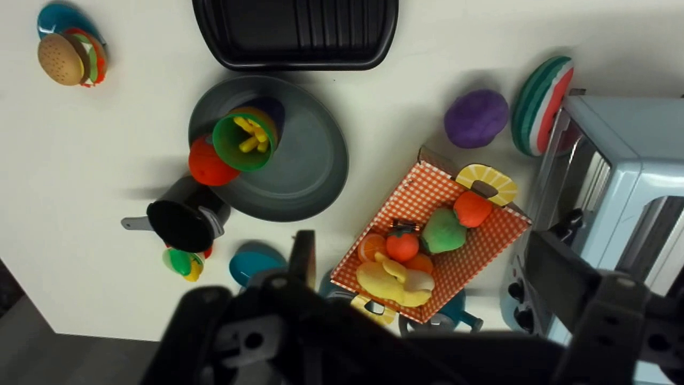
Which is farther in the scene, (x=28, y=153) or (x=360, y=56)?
(x=28, y=153)

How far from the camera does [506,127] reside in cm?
55.0

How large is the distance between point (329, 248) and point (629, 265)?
454mm

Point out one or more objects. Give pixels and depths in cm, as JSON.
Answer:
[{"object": "grey plate", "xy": [302, 176], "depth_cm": 64.0}, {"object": "checked basket", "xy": [478, 256], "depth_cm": 57.6}]

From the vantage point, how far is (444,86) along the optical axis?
1.762ft

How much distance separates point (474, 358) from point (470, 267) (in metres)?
0.525

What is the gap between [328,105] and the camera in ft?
1.894

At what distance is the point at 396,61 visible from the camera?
0.529 metres

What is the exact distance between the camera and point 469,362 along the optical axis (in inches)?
3.43

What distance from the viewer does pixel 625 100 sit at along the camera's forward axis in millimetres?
470

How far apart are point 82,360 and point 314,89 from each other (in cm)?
148.3

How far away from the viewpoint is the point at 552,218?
0.514 meters

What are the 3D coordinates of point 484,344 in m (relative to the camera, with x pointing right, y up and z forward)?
(0.033, -0.036, 0.093)

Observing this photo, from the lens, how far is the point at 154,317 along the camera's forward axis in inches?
37.75

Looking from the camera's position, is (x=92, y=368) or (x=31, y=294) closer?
(x=31, y=294)

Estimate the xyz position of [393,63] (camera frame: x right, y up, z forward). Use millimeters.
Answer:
(68, 176, 531)

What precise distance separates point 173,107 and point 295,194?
236mm

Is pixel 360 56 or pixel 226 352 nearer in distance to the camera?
pixel 226 352
